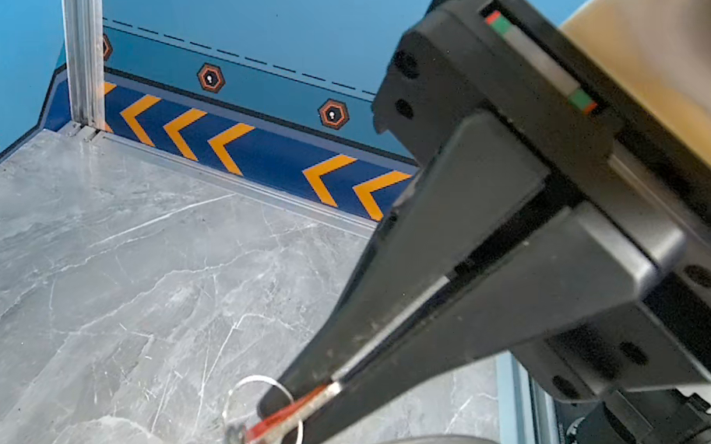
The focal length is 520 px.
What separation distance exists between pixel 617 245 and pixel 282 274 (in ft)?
1.874

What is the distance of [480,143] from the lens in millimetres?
126

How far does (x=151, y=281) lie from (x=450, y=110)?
53.6cm

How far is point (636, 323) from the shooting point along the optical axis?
5.81 inches

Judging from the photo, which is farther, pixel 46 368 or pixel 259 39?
pixel 259 39

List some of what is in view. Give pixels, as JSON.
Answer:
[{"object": "split ring", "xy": [257, 406]}]

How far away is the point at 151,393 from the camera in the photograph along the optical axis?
49.5 centimetres

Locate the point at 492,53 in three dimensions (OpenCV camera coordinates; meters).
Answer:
(0.029, -0.036, 0.131)

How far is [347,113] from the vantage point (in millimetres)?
787

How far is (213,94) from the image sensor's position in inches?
31.43

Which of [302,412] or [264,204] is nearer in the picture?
[302,412]

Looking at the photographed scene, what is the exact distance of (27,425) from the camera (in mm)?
428

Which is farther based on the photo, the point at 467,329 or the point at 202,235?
the point at 202,235

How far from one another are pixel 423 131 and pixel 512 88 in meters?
0.035

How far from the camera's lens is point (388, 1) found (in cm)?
69.7

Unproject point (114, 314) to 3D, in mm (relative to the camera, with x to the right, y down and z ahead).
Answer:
(-271, 98, 544)

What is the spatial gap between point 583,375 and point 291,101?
2.221 feet

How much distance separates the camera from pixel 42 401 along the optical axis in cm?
44.9
